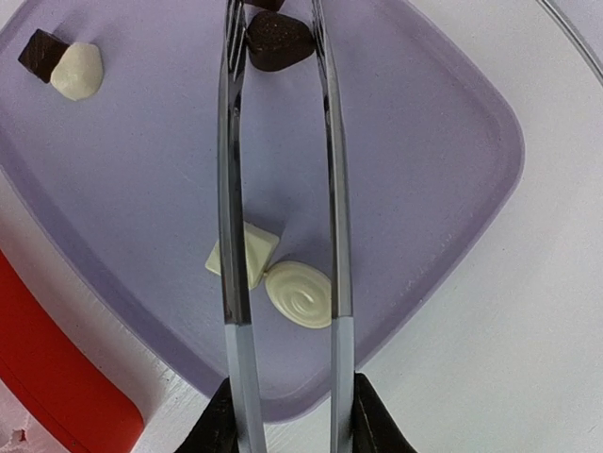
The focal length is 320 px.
- Distance (the dark cube at pixel (42,53), pixel (300,162)): 16.3 centimetres.
- the dark cube at pixel (42,53) camera distance: 12.7 centimetres.
- lens-to-cream swirl at pixel (300,293) distance: 14.3 centimetres.
- lens-to-pixel (119,364) distance: 15.8 centimetres.
- d(the cream swirl at pixel (300,293), pixel (504,264)): 12.1 centimetres.
